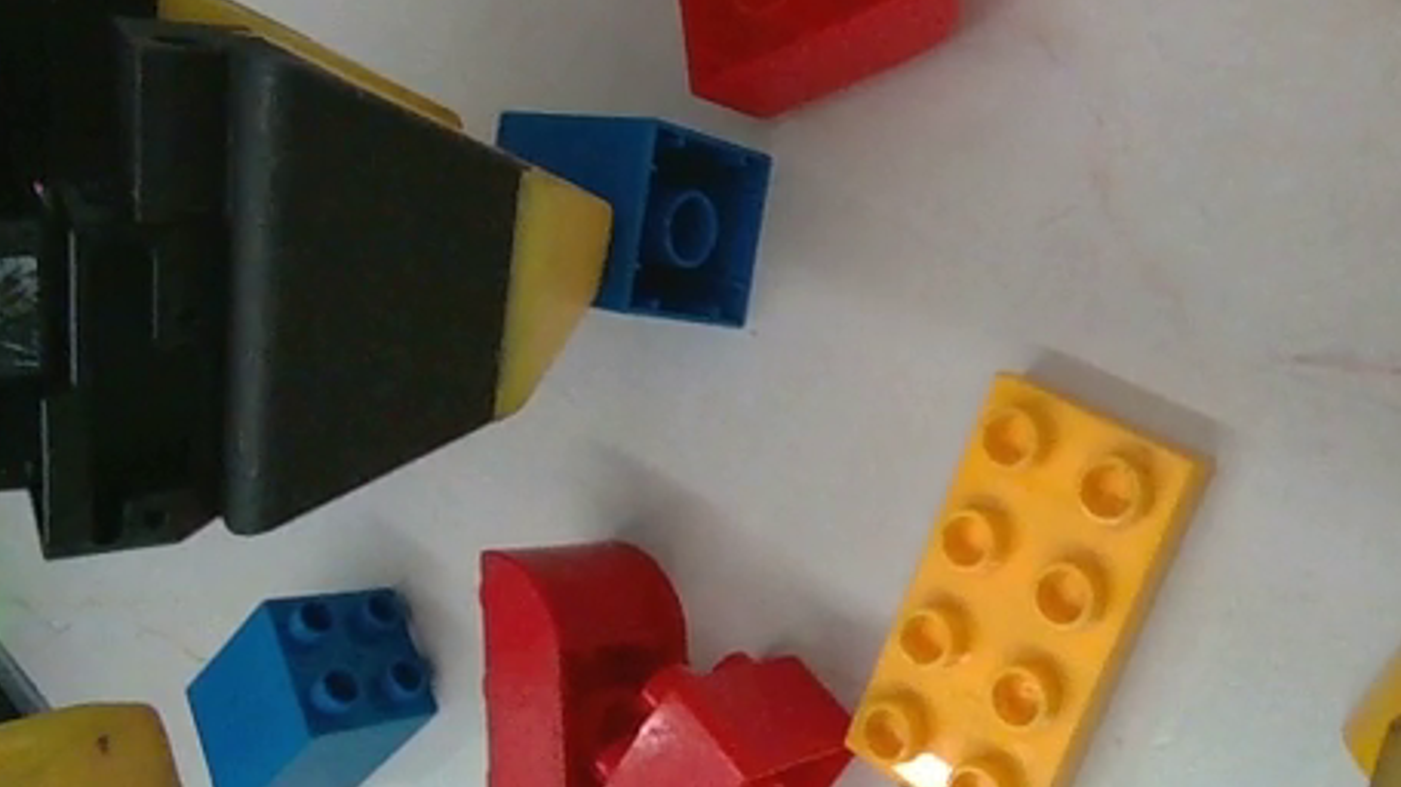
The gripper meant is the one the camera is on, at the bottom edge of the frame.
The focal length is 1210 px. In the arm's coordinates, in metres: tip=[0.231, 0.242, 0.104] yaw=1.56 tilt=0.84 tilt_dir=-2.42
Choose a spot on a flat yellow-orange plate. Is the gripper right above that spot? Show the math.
Flat yellow-orange plate: at (1036, 610)
Where the gripper would land: (1169, 647)
Error right in the image ~ -0.014 m
Error up in the image ~ 0.005 m
Image right, in the arm's axes = (cos(yaw), sin(yaw)) = (cos(1.56), sin(1.56)) = (0.011, 1.000)
Image up, in the arm's axes = (-sin(yaw), cos(yaw)) = (-1.000, 0.011)
Move = error right * image right + error up * image up = -0.014 * (0.011, 1.000) + 0.005 * (-1.000, 0.011) = (-0.005, -0.014) m
New position = tip + move = (0.231, 0.242) + (-0.005, -0.014) = (0.226, 0.228) m
Distance to move = sqrt((-0.005)**2 + (-0.014)**2) = 0.015 m
Lined up (within 0.02 m)? 0.015 < 0.02, so yes
